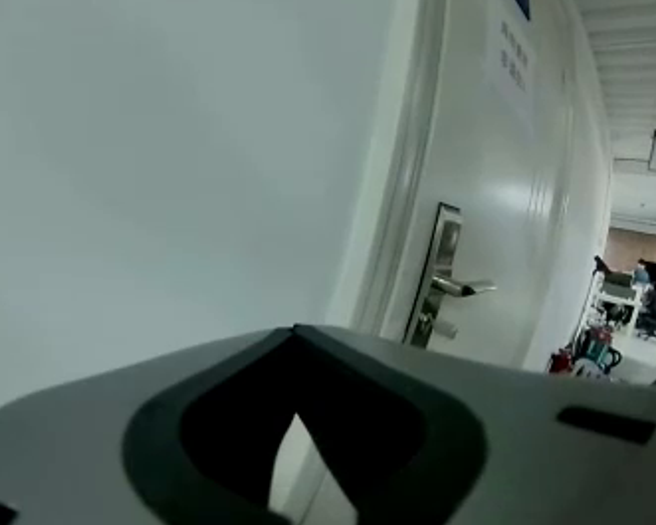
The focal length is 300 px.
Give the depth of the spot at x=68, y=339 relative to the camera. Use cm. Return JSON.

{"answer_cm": 20.9}

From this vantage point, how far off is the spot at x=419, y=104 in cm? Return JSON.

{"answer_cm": 34.9}

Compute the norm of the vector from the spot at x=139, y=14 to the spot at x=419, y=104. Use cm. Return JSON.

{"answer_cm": 33.7}

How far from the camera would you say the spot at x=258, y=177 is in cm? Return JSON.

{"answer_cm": 26.9}

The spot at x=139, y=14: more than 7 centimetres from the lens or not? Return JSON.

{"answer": true}

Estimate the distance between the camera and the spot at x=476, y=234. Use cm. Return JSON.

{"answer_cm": 58.8}

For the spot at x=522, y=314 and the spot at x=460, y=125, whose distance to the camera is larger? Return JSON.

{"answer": "spot at x=522, y=314"}

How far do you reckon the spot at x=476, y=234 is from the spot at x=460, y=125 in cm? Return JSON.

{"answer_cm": 23.0}

